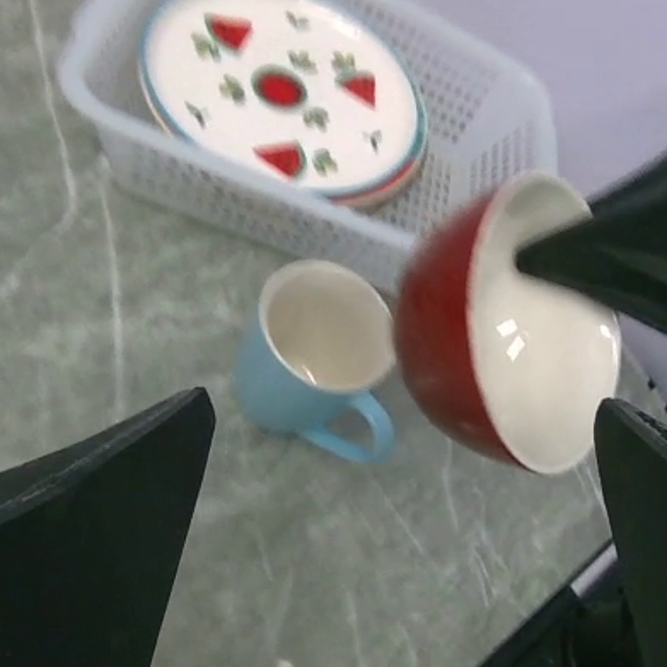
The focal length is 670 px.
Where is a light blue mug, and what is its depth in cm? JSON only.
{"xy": [318, 352], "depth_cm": 44.6}
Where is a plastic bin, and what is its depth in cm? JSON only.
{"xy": [488, 110], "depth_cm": 62.7}
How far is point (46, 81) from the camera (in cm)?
48.8
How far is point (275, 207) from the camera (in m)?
0.440
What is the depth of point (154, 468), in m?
0.119
